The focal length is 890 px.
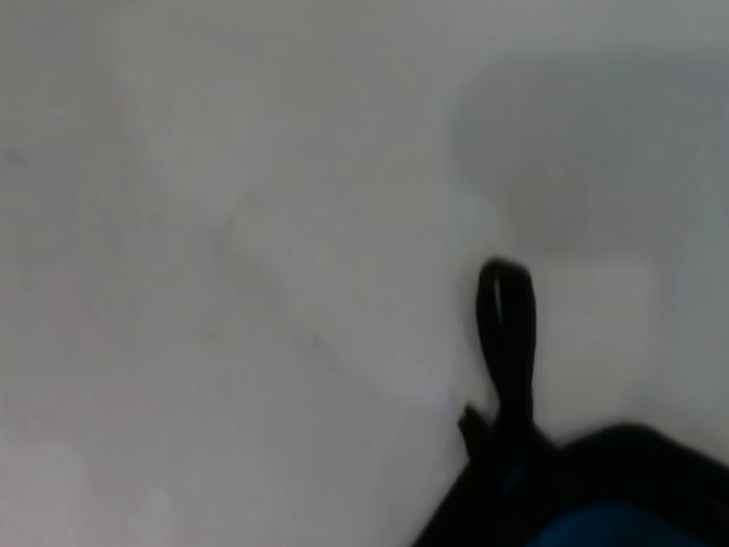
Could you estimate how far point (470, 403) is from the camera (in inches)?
8.90

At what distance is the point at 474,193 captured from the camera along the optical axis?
23.4 centimetres

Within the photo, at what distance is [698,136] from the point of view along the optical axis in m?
0.239

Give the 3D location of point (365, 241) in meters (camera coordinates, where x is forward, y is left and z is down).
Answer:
(0.228, 0.000, -0.008)

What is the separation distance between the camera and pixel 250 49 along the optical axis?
23.0cm

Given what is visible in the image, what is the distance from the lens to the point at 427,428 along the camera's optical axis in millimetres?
224

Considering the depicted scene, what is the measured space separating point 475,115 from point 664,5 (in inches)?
2.42

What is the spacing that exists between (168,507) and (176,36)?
117 millimetres

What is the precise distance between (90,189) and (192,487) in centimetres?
7.7

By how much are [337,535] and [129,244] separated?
0.088 m

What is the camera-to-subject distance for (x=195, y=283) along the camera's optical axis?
222 millimetres

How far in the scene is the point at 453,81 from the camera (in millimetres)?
237

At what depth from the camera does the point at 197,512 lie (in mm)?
218

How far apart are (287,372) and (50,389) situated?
5.6 cm

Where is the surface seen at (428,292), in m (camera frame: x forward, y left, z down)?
(0.228, -0.016, 0.005)

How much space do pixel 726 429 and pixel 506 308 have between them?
64 millimetres

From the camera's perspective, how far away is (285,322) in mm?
223

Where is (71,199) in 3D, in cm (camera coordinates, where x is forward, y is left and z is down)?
(22.1, 7.2, -1.8)
